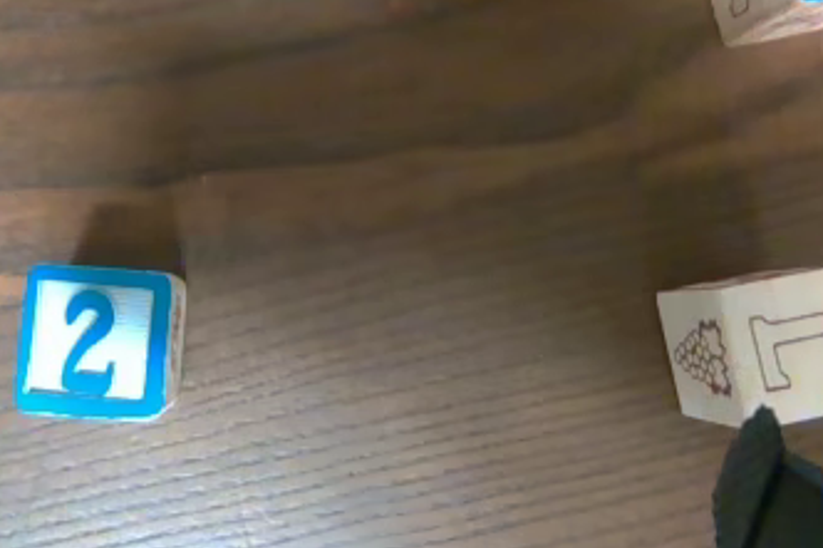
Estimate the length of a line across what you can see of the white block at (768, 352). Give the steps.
Physical span ≈ 3.1 cm
Edge pixels: (755, 277), (782, 423)
Apparent span = √((782 - 755)² + (423 - 277)²) = 148 px
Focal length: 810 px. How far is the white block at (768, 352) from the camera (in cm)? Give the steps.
Distance = focal length × physical span / apparent span = 810 × 3.1 / 148 = 17.0 cm
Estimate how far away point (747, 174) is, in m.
0.20
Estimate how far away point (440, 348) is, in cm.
19.6
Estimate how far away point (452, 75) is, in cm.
20.4
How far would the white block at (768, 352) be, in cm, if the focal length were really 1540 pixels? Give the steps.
Distance = focal length × physical span / apparent span = 1540 × 3.1 / 148 = 32.3 cm
